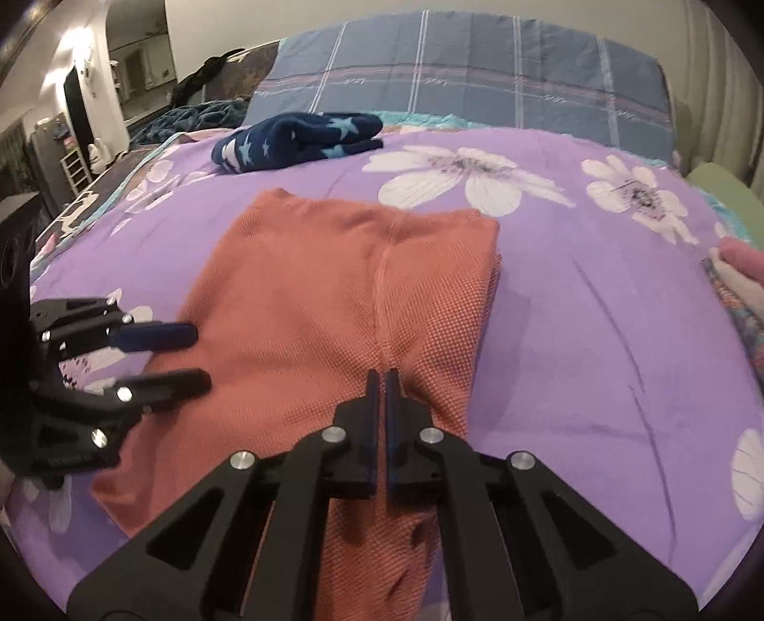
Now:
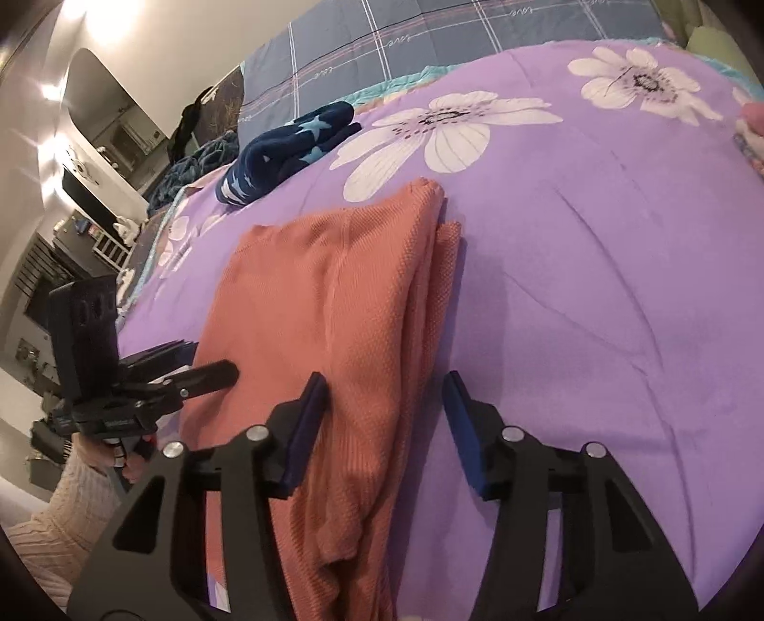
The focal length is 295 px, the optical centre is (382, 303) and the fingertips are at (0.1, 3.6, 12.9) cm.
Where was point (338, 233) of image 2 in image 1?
[385, 227]
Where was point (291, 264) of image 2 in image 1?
[326, 238]
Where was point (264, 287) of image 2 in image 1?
[287, 249]
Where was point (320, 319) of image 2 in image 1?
[364, 300]
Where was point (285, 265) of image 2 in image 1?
[316, 237]
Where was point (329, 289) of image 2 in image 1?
[376, 275]
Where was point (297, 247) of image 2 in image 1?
[334, 224]
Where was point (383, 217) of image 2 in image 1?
[440, 229]
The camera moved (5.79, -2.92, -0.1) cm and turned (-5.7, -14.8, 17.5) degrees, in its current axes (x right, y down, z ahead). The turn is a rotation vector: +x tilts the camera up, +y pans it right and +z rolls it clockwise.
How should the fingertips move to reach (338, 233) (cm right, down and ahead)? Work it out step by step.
Same point in image 1: (385, 227)
Lens distortion: small
With the camera's turn undone = (385, 227) rotated by (5.7, 14.8, -17.5) degrees = (434, 183)
Shift in x = 434 - 338 = 96 px
Pixels from centre = 434 - 382 = 52 px
Depth = (focal length * move right - pixels from centre * move ahead) / shift = (295 * 5.79 - 52 * (-0.1)) / 96 = (1708.05 - (-5.2)) / 96 = 1713.25 / 96 = 17.8 cm
Right of the camera = (x - centre x) * depth / focal length = (338 - 382) * 17.8 / 295 = -2.7 cm
Down from the camera = (y - centre y) * depth / focal length = (233 - 303) * 17.8 / 295 = -4.2 cm
From the fingertips = (right, down, depth) - fingertips = (-2.7, -4.2, 17.8) - (0.1, 3.6, 12.9) = (-2.8, -7.8, 4.9) cm
Between the fingers? no
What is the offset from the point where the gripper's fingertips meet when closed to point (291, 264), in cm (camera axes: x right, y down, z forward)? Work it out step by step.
Same point in image 1: (326, 238)
Lens distortion: small
With the camera's turn undone = (326, 238) rotated by (5.7, 14.8, -17.5) degrees = (380, 217)
Shift in x = 380 - 291 = 89 px
Pixels from centre = 380 - 382 = -2 px
Depth = (focal length * move right - pixels from centre * move ahead) / shift = (295 * 5.79 - (-2) * (-0.1)) / 89 = (1708.05 - 0.2) / 89 = 1707.85 / 89 = 19.2 cm
Right of the camera ~ -6.1 cm
Down from the camera ~ -2.6 cm
From the fingertips = (right, down, depth) - fingertips = (-6.1, -2.6, 19.2) - (0.1, 3.6, 12.9) = (-6.2, -6.2, 6.3) cm
Between the fingers? no
